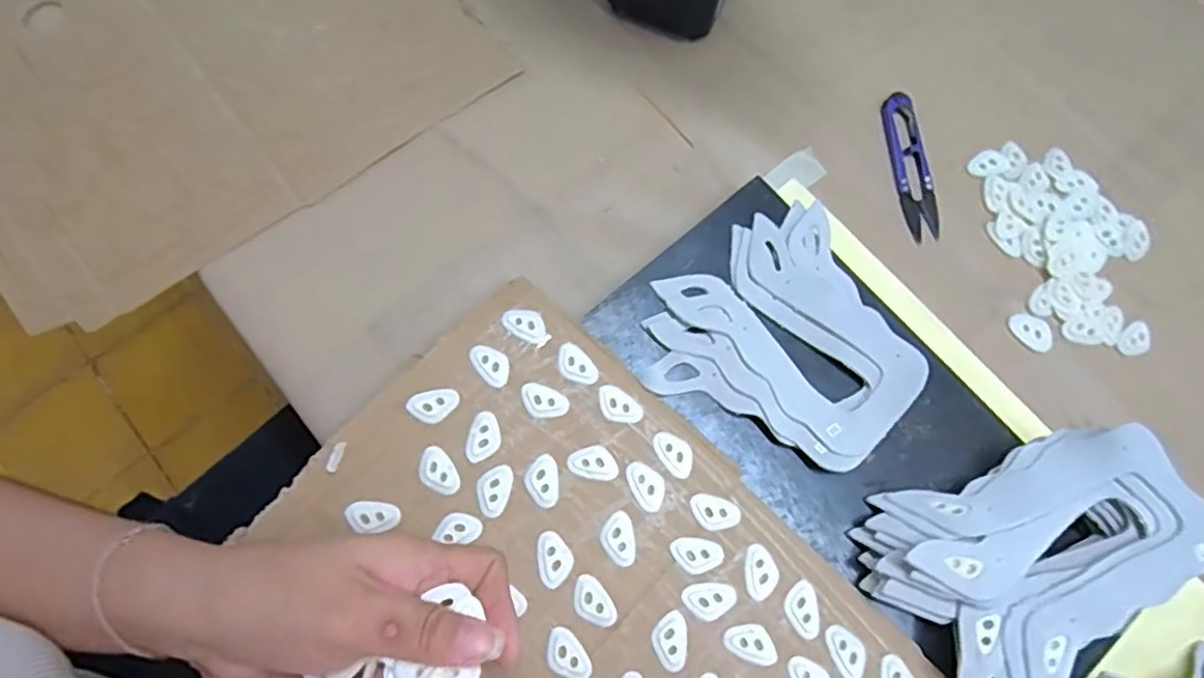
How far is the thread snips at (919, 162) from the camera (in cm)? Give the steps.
Endpoints: (890, 95), (921, 241)
Actual span ≈ 9.6 cm
Span in the image = √((921 − 890)² + (241 − 95)²) = 149 px
Focal length ≈ 660 px
Distance from the camera = focal length × actual span ÷ span in the image = 660 × 9.6 ÷ 149 = 42.5 cm
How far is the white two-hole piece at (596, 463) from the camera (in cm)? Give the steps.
Endpoints: (566, 463), (617, 463)
Actual span ≈ 2.6 cm
Span in the image = 617 − 566 = 51 px
Distance from the camera = focal length × actual span ÷ span in the image = 660 × 2.6 ÷ 51 = 33.6 cm
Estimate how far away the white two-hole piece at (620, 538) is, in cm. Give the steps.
Endpoints: (616, 511), (626, 567)
Actual span ≈ 2.8 cm
Span in the image = √((626 − 616)² + (567 − 511)²) = 57 px
Distance from the camera = focal length × actual span ÷ span in the image = 660 × 2.8 ÷ 57 = 32.4 cm
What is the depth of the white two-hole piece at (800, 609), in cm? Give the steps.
Endpoints: (800, 580), (811, 639)
Actual span ≈ 2.9 cm
Span in the image = √((811 − 800)² + (639 − 580)²) = 60 px
Distance from the camera = focal length × actual span ÷ span in the image = 660 × 2.9 ÷ 60 = 31.9 cm
